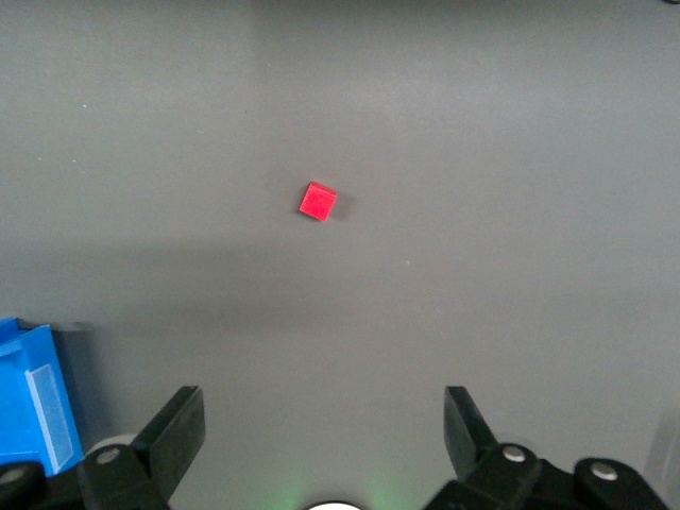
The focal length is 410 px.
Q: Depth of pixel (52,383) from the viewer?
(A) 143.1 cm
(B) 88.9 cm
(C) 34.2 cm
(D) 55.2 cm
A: D
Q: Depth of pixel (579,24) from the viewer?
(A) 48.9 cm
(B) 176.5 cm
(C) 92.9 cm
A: A
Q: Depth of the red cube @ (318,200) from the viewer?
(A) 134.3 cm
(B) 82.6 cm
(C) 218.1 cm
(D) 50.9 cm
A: D
